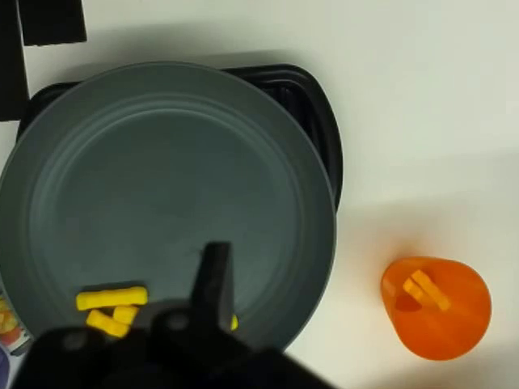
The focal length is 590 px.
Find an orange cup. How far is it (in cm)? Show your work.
Position in the image: (436, 297)
Edges: (386, 308), (491, 308)
Size in pixels = 491 - 386 = 105 px
Real size ≈ 7.6 cm
Depth = focal length · real size / size in pixels = 590 · 7.6 / 105 = 42.7 cm
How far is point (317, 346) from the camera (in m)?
0.52
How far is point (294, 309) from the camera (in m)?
0.47
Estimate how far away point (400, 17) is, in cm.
50.0
